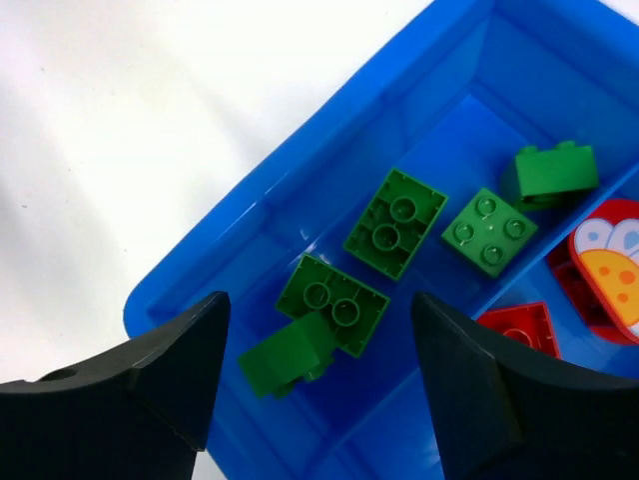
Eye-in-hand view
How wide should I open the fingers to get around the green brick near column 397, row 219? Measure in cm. 3.1 centimeters, roughly.
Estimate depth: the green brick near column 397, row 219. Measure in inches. 7.4 inches, roughly.
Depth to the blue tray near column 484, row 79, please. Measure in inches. It's roughly 7.7 inches from the lens.
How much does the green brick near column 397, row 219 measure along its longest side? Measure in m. 0.048 meters, roughly.
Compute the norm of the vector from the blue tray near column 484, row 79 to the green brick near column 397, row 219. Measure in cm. Roughly 8.4 centimeters in a straight line.
